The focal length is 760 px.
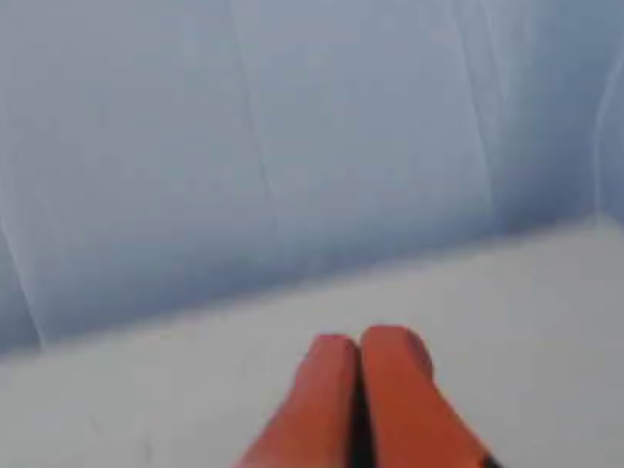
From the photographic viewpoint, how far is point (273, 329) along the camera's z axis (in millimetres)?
640

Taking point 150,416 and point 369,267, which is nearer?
point 150,416

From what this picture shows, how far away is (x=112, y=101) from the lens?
69.4 centimetres

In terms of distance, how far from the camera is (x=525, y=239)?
71.0cm

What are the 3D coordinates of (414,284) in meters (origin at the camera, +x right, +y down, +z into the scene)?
(0.090, 0.044, 0.669)

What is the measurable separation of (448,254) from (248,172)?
0.206 m

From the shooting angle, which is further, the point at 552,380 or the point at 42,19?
the point at 42,19

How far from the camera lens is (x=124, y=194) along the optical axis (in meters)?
0.732

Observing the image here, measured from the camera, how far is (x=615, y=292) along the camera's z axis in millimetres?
600

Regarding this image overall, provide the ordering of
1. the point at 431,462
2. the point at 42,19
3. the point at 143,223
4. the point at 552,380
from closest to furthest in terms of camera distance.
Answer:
the point at 431,462, the point at 552,380, the point at 42,19, the point at 143,223

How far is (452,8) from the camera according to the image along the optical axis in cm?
69.7

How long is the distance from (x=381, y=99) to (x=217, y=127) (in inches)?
6.24

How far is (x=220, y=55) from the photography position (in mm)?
687

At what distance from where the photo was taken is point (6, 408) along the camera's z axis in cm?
60.7

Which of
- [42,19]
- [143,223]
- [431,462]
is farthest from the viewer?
[143,223]

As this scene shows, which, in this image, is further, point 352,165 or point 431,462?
point 352,165

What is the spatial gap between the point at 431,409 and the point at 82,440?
1.660 feet

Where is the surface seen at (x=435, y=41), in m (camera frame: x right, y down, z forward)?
(0.117, -0.183, 0.708)

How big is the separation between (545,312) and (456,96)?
246 mm

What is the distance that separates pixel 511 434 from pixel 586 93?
1.356ft

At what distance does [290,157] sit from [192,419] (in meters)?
0.284

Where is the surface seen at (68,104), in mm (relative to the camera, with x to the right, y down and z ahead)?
(-216, -116, 691)

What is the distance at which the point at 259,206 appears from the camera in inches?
29.69
